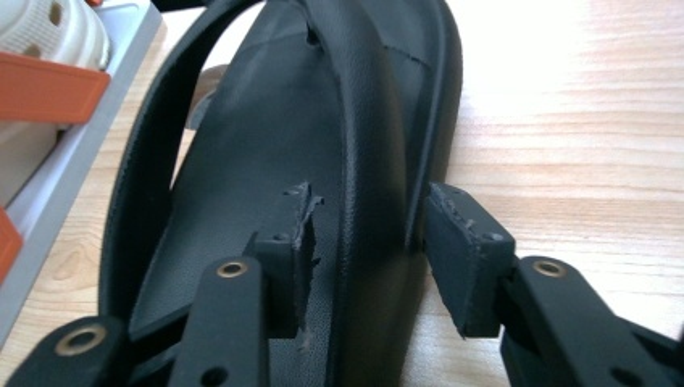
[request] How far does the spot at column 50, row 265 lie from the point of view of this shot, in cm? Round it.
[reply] Depth: 17 cm.
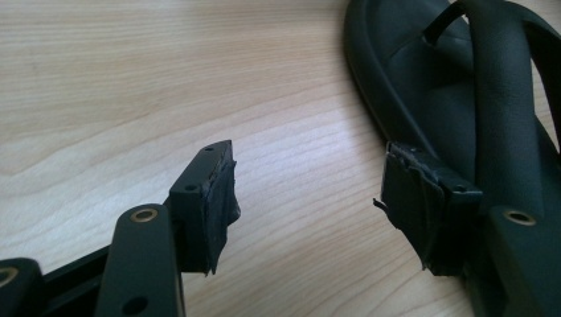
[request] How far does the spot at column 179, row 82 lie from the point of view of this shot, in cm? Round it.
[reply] Depth: 15 cm.
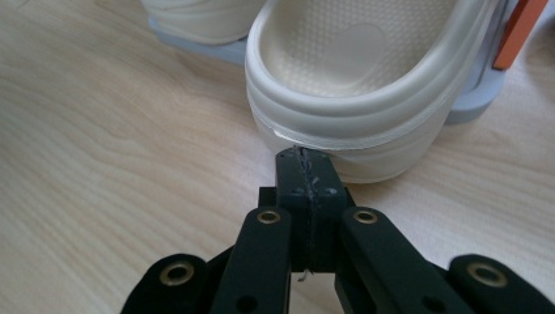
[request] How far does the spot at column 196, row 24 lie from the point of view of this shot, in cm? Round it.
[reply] Depth: 17 cm.
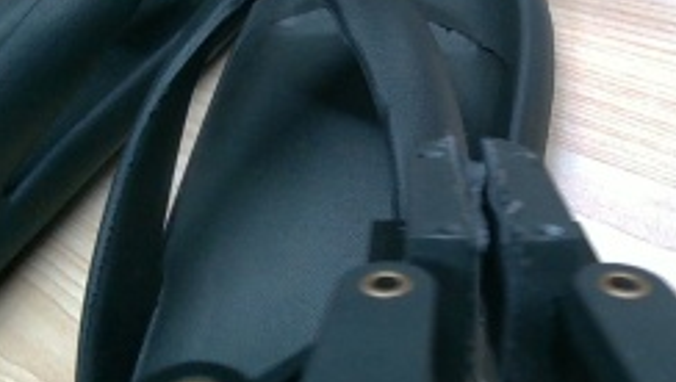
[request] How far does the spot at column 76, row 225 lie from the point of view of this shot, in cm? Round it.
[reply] Depth: 23 cm.
